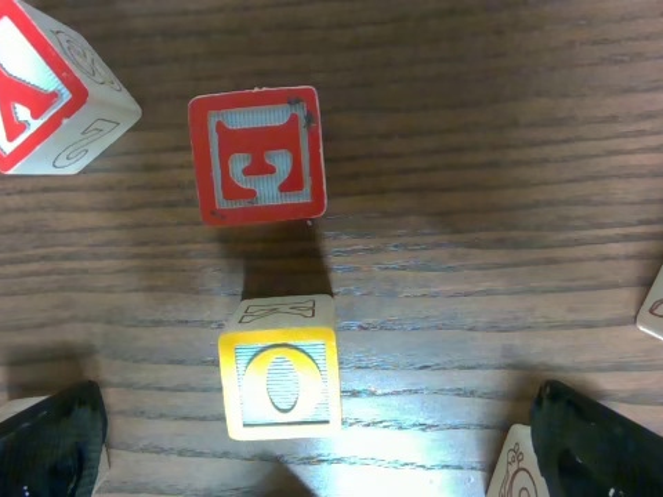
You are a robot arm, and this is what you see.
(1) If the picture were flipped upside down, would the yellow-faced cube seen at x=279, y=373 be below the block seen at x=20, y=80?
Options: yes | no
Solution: no
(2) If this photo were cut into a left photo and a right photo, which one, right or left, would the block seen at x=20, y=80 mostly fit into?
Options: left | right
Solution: left
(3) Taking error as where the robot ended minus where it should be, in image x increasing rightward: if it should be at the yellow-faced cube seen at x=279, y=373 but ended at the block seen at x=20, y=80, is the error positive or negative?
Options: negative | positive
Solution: negative
